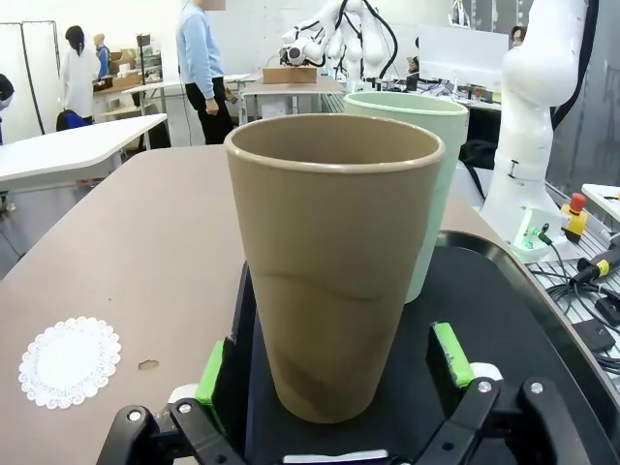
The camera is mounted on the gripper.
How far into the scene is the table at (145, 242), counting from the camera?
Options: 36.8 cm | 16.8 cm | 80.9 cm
36.8 cm
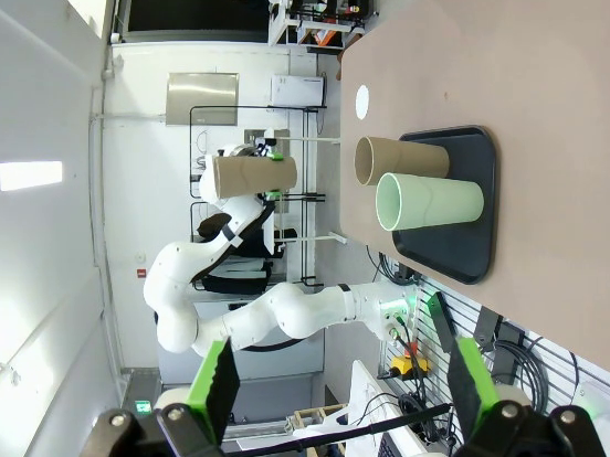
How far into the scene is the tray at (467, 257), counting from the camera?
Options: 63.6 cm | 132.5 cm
63.6 cm
